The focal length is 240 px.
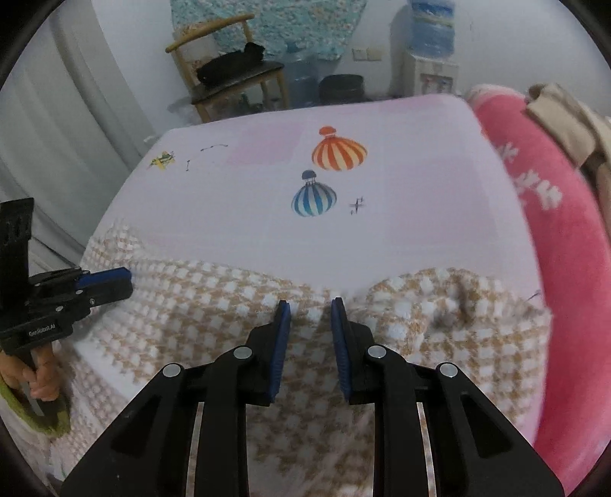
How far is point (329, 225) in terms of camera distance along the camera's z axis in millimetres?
192

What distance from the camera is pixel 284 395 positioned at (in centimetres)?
9.8

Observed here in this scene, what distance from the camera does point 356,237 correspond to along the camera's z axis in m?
0.180

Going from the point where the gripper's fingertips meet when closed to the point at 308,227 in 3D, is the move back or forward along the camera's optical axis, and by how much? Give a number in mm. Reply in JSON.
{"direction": "forward", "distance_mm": 66}

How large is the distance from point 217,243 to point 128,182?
0.300 meters

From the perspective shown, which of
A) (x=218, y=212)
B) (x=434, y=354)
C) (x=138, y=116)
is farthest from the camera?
(x=138, y=116)

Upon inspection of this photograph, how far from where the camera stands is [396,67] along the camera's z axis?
104.9cm

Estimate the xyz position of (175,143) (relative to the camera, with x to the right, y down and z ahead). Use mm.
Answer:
(-251, -195, 340)

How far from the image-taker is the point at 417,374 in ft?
0.215

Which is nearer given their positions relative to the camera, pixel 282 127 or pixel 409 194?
pixel 409 194

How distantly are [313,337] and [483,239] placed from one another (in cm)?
14.2

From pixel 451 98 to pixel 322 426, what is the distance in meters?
0.389

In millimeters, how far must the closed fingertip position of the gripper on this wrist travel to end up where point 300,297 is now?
13

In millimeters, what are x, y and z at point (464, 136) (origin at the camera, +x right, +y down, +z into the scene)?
(171, -129, 199)

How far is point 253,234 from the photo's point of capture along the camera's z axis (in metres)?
0.202

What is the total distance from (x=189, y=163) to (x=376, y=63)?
1.396m

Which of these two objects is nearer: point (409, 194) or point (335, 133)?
point (409, 194)

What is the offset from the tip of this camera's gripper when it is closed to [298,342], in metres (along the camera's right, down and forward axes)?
(-0.009, 0.011, -0.014)

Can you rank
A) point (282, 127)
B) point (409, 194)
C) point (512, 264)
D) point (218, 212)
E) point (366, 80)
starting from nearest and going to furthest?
point (512, 264) → point (409, 194) → point (218, 212) → point (282, 127) → point (366, 80)

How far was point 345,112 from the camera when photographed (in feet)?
0.955

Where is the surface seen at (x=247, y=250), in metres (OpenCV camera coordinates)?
(-0.055, 0.000, 0.193)

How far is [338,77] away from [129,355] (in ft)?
4.685

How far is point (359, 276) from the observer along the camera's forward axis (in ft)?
0.531

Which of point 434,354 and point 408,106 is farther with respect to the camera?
point 408,106

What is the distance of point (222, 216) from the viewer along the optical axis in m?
0.223

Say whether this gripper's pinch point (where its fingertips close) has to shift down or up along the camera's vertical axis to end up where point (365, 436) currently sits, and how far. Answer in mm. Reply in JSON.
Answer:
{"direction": "down", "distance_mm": 47}

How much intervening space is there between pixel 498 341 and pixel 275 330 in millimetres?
110
